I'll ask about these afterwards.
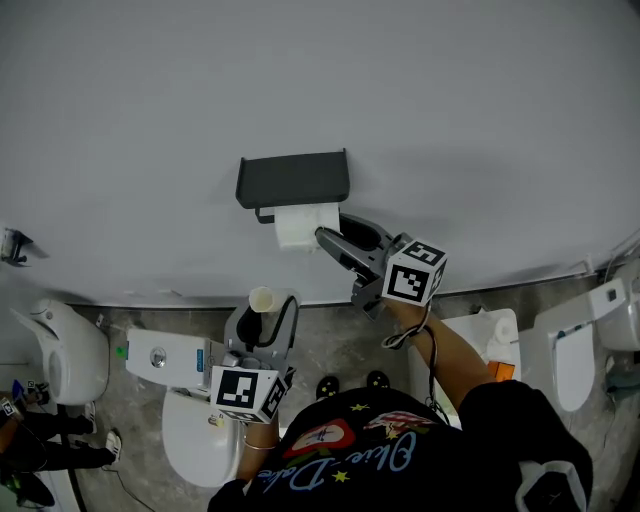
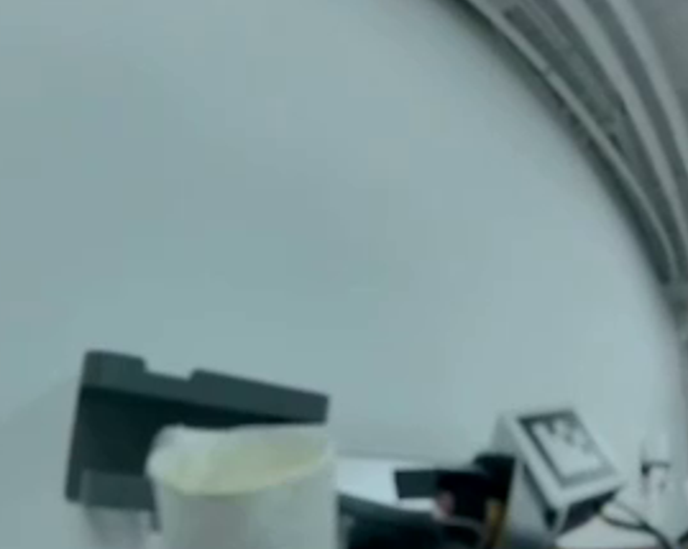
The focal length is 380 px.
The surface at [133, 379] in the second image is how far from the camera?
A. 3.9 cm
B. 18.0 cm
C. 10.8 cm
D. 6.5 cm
B.
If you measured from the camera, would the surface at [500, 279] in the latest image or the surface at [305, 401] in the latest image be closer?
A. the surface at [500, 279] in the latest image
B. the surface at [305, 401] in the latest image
B.
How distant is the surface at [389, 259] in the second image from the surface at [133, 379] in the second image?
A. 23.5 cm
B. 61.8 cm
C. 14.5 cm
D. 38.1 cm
D.
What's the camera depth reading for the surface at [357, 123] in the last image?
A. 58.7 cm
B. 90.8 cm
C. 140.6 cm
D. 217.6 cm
A.
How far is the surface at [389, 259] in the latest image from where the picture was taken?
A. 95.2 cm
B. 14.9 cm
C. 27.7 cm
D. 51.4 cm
D.
